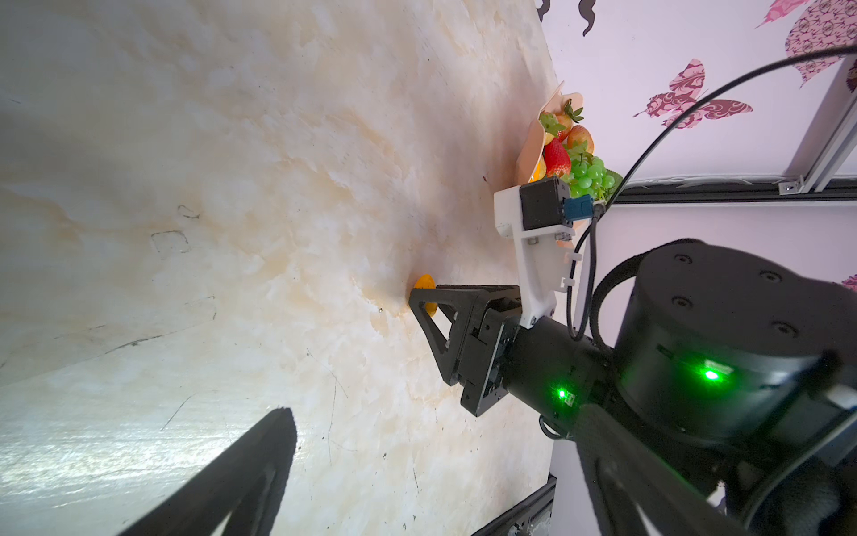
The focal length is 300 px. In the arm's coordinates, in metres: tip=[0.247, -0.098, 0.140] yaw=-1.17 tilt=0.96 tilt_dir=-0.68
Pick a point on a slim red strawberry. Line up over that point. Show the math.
Slim red strawberry: pixel (558, 162)
Going straight down, the gripper lands at: (258, 341)
Error right in the picture ≈ 0.351 m
Error up in the picture ≈ 0.146 m
Picture right, in the arm's axes = (cos(yaw), sin(yaw)) = (cos(-1.17), sin(-1.17)) = (0.390, -0.921)
Picture up, in the arm's axes = (-sin(yaw), cos(yaw)) = (0.921, 0.390)
Move = error right × picture right + error up × picture up = 0.351 × (0.390, -0.921) + 0.146 × (0.921, 0.390) = (0.271, -0.266) m
New position = tip + move = (0.247, -0.098) + (0.271, -0.266) = (0.518, -0.364) m
Distance to move = √(0.271² + (-0.266)²) = 0.380 m
Lined up before the move (within 0.02 m)? 0.380 ≥ 0.02, so no
